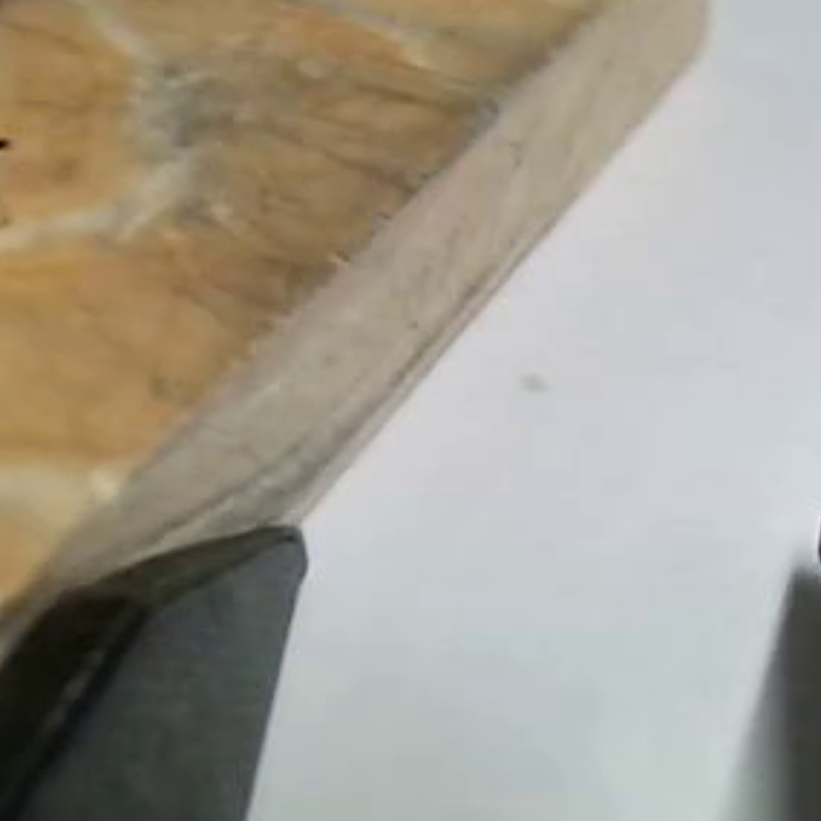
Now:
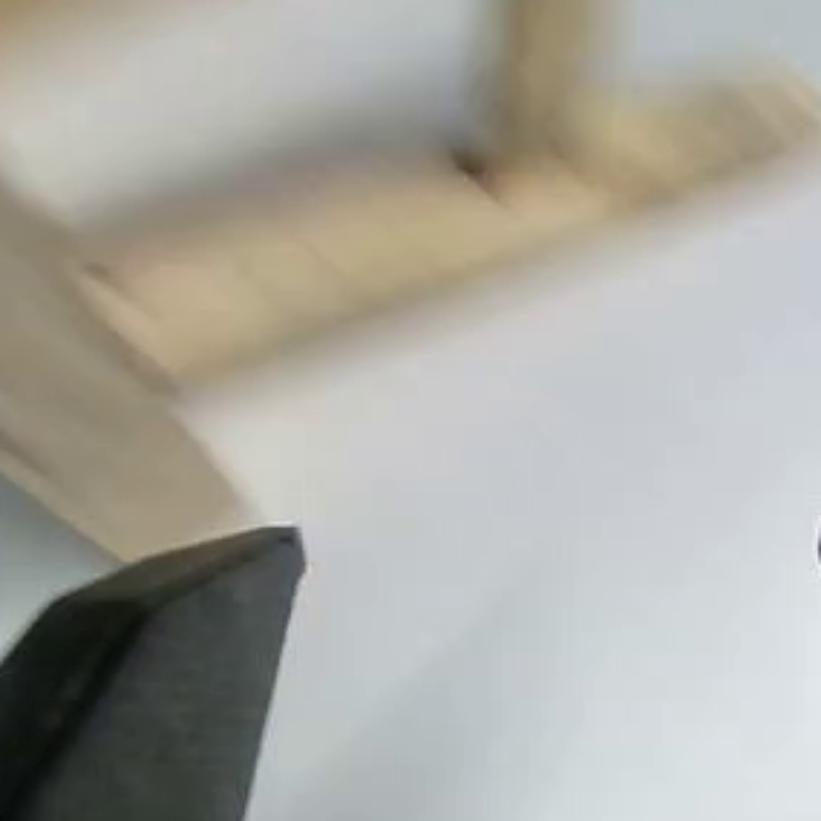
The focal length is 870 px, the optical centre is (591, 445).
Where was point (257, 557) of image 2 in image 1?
on the gripper
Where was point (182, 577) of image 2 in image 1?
on the gripper
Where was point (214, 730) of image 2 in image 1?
on the gripper
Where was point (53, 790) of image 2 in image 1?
on the gripper
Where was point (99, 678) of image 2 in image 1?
on the gripper
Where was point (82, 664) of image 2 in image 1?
on the gripper
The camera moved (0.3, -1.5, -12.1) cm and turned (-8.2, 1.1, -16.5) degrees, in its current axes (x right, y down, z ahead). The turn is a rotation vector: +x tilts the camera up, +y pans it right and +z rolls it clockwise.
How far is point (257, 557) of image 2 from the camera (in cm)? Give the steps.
Same point in image 1: it moves with the camera, so can't triangulate
Depth: about 9.1 cm
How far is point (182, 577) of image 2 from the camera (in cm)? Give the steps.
Same point in image 1: it moves with the camera, so can't triangulate
Depth: about 7.8 cm
